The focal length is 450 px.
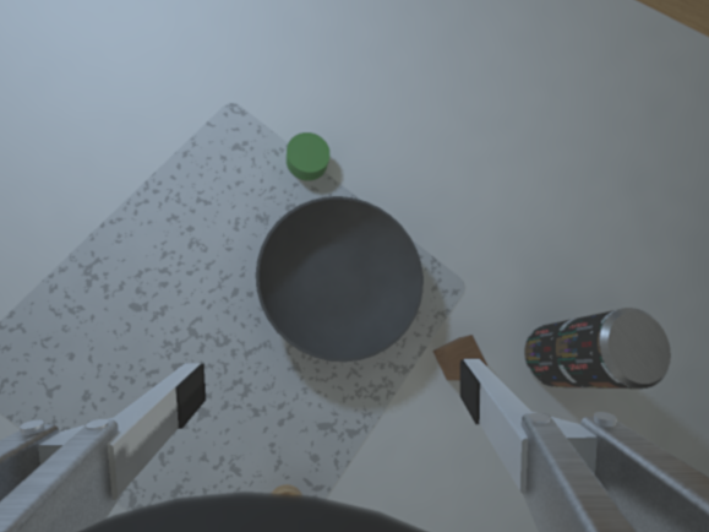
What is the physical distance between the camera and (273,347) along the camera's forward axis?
0.430 metres

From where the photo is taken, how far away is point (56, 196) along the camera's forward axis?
1.407ft

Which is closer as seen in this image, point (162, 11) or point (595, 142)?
point (162, 11)

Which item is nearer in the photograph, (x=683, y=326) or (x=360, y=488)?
(x=360, y=488)

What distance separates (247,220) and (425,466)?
296 mm

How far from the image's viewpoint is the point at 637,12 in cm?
62.9

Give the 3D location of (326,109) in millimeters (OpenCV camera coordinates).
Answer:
(-31, -172, 503)

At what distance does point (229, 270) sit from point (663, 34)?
0.663m

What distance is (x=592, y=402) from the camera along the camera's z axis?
0.475 metres

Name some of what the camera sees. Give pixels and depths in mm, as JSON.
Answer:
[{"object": "can", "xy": [600, 351], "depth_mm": 361}, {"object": "block", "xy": [454, 353], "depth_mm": 427}, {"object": "bowl", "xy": [339, 278], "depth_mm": 454}, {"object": "cylinder", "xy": [307, 156], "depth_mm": 462}]

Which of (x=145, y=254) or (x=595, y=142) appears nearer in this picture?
(x=145, y=254)

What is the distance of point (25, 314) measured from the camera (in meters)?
0.399

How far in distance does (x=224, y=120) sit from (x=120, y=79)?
111 millimetres

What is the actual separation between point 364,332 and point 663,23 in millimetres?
613

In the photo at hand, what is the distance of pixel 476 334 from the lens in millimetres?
471

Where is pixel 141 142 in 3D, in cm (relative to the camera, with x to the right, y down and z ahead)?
(-21.2, -12.3, 45.6)

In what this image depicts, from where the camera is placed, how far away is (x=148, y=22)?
0.490 metres

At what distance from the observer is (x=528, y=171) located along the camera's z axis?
532 millimetres
